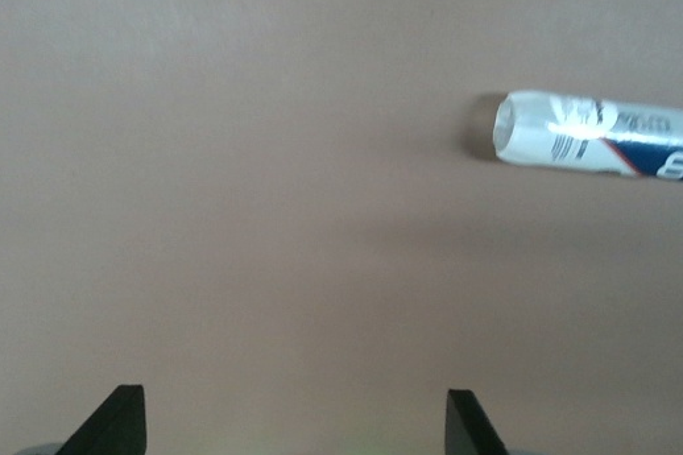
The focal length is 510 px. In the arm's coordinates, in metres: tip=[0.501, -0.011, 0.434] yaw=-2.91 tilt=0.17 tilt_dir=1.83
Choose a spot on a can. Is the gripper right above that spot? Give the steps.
Can: at (542, 128)
Going straight down, the gripper lands at: (317, 182)
Error right in the image ≈ 0.228 m
Error up in the image ≈ 0.061 m
Image right, in the arm's axes = (cos(yaw), sin(yaw)) = (cos(-2.91), sin(-2.91)) = (-0.973, -0.230)
Image up, in the arm's axes = (-sin(yaw), cos(yaw)) = (0.230, -0.973)
Move = error right × image right + error up × image up = 0.228 × (-0.973, -0.230) + 0.061 × (0.230, -0.973) = (-0.208, -0.112) m
Target = tip + move = (0.501, -0.011) + (-0.208, -0.112) = (0.293, -0.123) m
Distance to move = √((-0.208)² + (-0.112)²) = 0.236 m
Lined up (within 0.02 m)? 0.236 ≥ 0.02, so no
